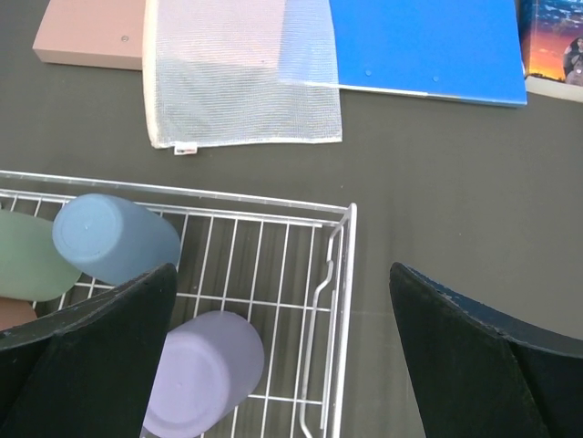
Q: For the dish rack at (x=270, y=260) to reach the light blue cup at (x=106, y=234), which depth direction relative to the camera is needed: farther or closer?
A: Closer
Q: Which way along the left-right axis of the frame is the light blue cup at (x=106, y=234) from the hand?
A: Left
Q: Where the light blue cup at (x=106, y=234) is the reference, is the dish rack at (x=270, y=260) right or left of it in the photo?
A: Right
